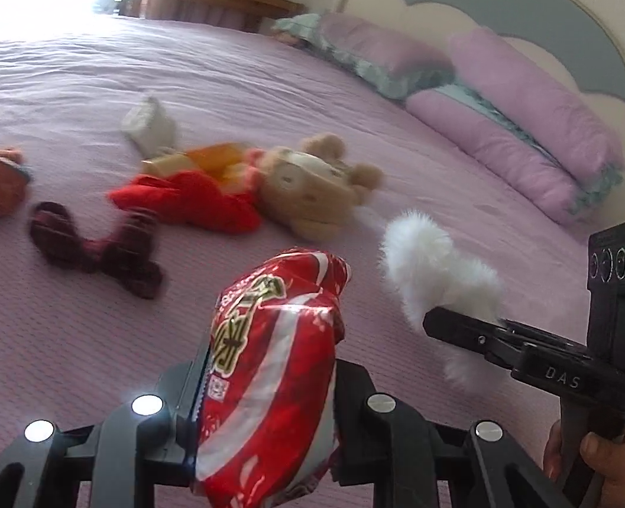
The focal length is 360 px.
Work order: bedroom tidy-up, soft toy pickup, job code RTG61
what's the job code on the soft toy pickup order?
RTG61
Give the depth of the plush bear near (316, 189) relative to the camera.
11.0 inches
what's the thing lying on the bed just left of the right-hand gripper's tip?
It's a fluffy white item, like a pom-pom or a piece of faux fur.
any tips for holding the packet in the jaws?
Grip gently so it doesn't burst.
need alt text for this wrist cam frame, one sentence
A black gripper holds a shiny packet above a bed scattered with soft toys and small items, while a second gripper is seen at the right.
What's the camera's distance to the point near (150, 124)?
11.9 inches
